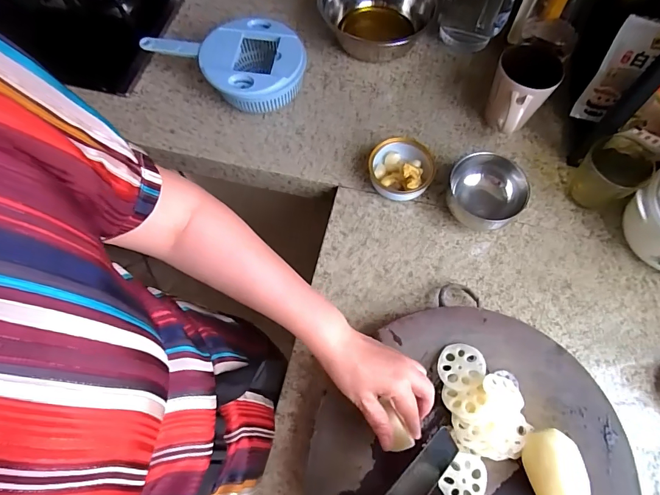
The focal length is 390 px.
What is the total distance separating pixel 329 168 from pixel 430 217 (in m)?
0.179

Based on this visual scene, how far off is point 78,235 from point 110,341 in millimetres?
55

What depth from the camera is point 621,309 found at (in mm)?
532

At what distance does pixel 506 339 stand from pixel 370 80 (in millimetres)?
494

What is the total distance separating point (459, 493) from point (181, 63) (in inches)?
31.28

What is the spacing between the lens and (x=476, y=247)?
1.893ft

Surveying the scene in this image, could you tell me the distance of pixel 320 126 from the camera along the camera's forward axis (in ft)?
2.208

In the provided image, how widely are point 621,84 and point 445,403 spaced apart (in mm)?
555

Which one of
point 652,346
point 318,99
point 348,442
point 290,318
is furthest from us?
point 318,99

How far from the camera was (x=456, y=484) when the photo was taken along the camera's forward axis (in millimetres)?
411

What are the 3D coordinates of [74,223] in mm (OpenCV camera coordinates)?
(-125, -11, 198)

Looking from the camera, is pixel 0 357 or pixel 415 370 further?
pixel 415 370

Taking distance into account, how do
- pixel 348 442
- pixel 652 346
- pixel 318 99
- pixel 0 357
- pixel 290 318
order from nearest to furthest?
pixel 0 357 → pixel 290 318 → pixel 348 442 → pixel 652 346 → pixel 318 99

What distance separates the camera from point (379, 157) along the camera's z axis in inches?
24.46

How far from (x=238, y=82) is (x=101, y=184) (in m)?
0.440

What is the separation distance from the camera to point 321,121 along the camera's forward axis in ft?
2.220

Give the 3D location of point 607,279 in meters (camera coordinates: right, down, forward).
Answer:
(0.404, 0.047, 0.549)

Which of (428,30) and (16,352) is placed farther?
(428,30)

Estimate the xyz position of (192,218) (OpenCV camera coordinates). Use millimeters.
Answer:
(-124, -26, 361)

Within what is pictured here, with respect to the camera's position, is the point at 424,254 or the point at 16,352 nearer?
the point at 16,352

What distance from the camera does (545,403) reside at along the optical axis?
446 millimetres

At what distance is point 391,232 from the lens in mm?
588

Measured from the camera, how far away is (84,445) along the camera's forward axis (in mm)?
175
